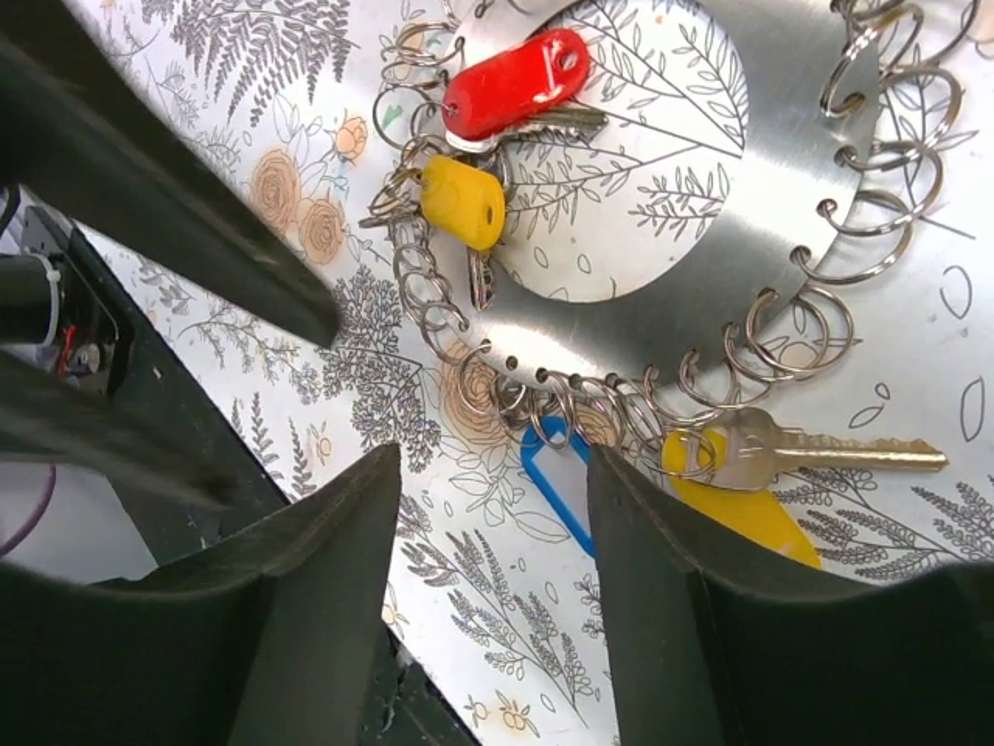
the yellow-tagged key located at (460, 195) width (real) (millimetres)	21
length of the red-tagged key located at (530, 78) (millimetres)	48
nearer of the red-tagged key located at (530, 78) and the small silver key located at (764, 449)	small silver key
straight-line distance the small silver key located at (764, 449) to the red-tagged key located at (530, 78) (millimetres)	122
the yellow-tagged key located at (460, 195) depth (millimetres)	192
